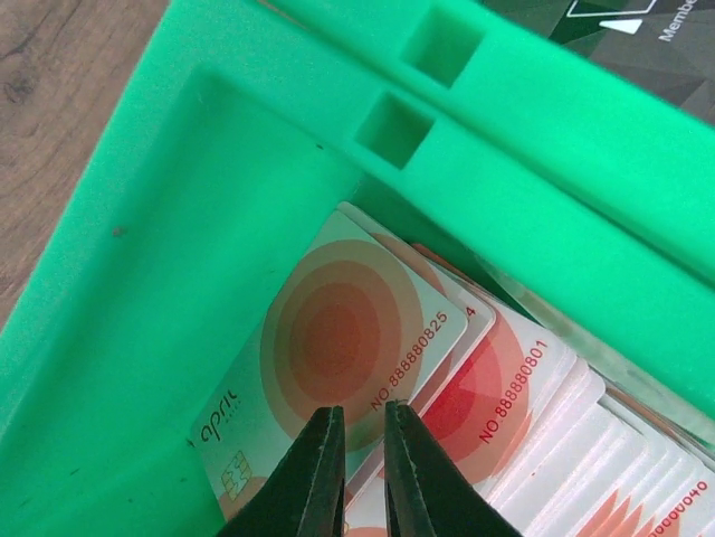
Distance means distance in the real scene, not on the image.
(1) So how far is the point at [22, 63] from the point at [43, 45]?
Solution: 11 mm
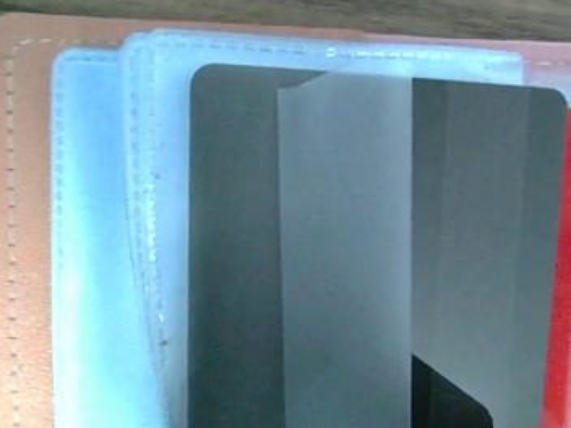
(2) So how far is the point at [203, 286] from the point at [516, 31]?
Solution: 69 mm
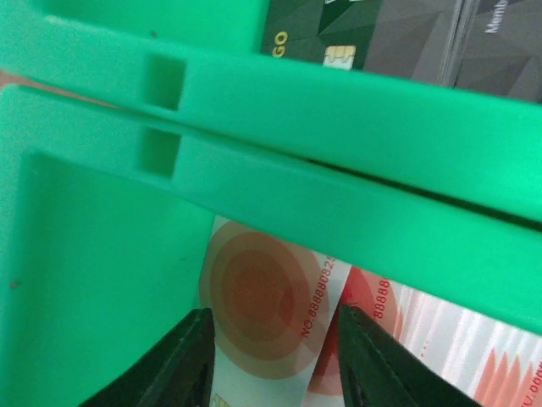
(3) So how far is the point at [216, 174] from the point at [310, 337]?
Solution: 72 mm
